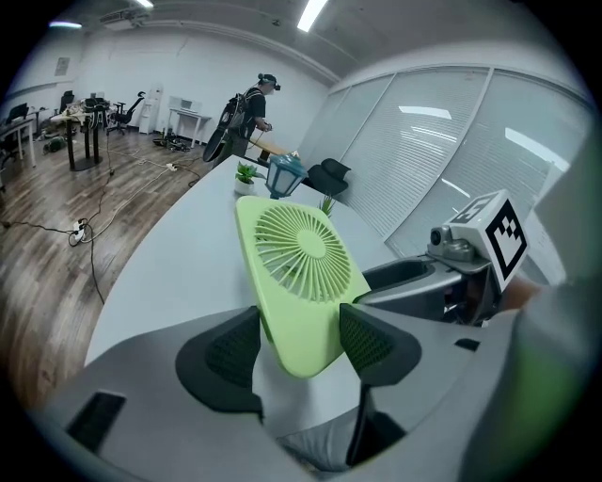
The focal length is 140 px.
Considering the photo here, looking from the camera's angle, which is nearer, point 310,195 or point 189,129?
point 310,195

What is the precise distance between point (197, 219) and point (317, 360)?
1.017 ft

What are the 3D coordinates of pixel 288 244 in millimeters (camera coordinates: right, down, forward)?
(-9, 4, 111)

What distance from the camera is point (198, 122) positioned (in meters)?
2.115

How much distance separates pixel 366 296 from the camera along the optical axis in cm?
11.1

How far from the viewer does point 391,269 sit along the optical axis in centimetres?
16.3

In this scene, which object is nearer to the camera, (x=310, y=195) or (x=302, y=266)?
(x=302, y=266)

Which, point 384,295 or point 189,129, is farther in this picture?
point 189,129

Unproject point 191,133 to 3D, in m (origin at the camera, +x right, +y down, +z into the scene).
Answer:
(-2.552, -2.508, 2.410)

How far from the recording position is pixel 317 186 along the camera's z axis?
1.309 meters

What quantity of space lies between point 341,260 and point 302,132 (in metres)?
3.933

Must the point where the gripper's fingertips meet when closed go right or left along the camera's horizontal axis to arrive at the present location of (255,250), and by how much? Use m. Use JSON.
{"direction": "left", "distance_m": 0.039}

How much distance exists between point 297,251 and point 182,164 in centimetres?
272.9

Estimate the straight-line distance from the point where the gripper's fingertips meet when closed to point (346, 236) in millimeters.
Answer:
503

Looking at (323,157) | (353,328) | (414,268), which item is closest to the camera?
(353,328)

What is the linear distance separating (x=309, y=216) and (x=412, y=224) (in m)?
0.889

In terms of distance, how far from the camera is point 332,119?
200.0 cm

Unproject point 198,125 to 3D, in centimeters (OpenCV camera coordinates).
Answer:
(-215.9, -242.1, 216.0)

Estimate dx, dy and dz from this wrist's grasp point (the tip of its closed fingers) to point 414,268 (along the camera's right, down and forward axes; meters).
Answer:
(0.131, -0.017, 0.033)

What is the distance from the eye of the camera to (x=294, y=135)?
305.1 centimetres

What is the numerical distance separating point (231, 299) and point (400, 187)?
3.654 ft

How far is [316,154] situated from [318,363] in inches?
101.65

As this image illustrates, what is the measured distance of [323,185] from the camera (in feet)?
4.265

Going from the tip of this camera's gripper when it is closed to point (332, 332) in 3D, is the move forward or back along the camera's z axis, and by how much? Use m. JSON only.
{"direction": "back", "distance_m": 0.019}

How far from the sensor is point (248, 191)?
413 mm

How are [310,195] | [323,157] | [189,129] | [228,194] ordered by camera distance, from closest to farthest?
[228,194]
[310,195]
[323,157]
[189,129]

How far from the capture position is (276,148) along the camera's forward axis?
203.8cm
